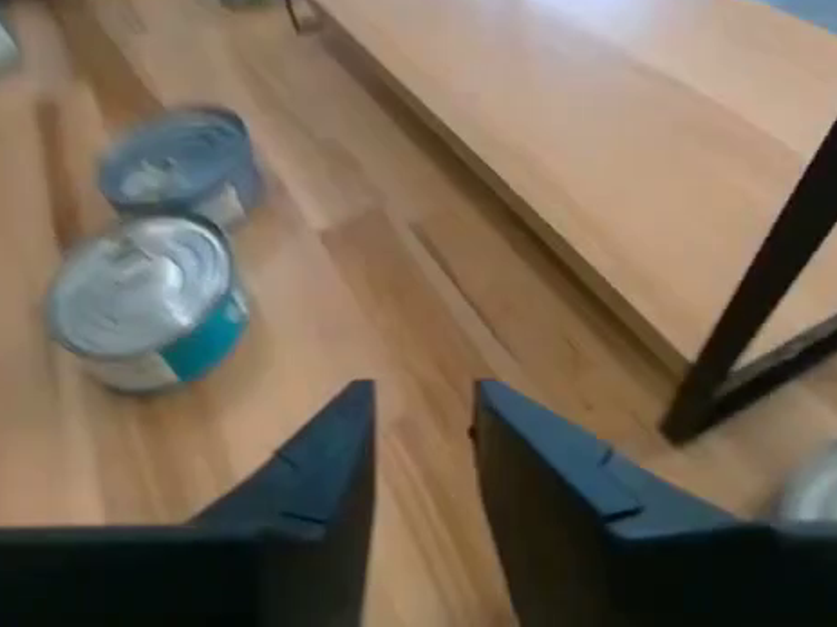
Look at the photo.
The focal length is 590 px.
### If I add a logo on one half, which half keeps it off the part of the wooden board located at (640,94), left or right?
Left

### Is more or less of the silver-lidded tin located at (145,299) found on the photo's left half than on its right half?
More

